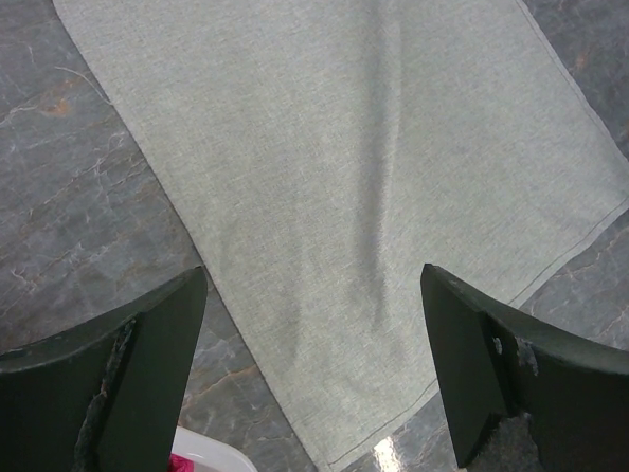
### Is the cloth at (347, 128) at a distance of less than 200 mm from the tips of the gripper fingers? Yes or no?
no

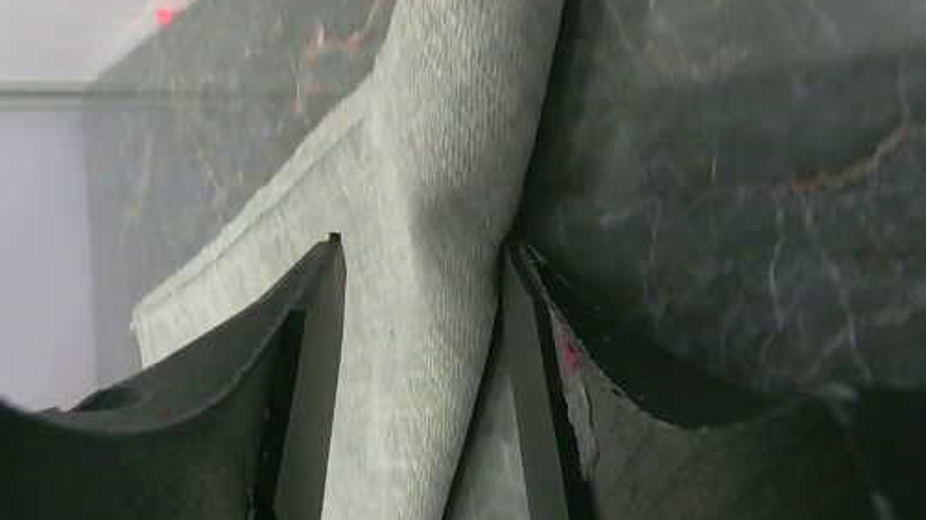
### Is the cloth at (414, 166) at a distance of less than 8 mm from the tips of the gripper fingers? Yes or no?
no

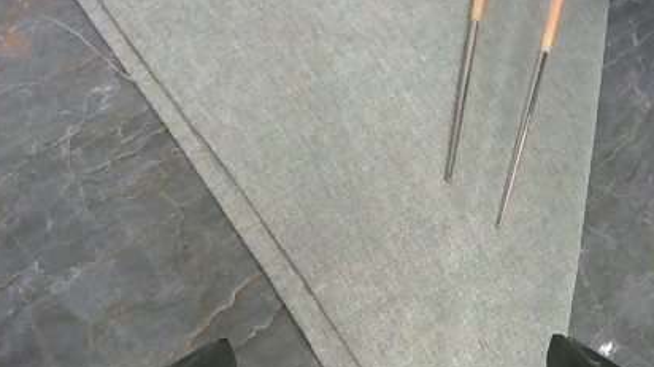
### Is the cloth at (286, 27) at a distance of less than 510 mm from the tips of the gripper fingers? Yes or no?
yes

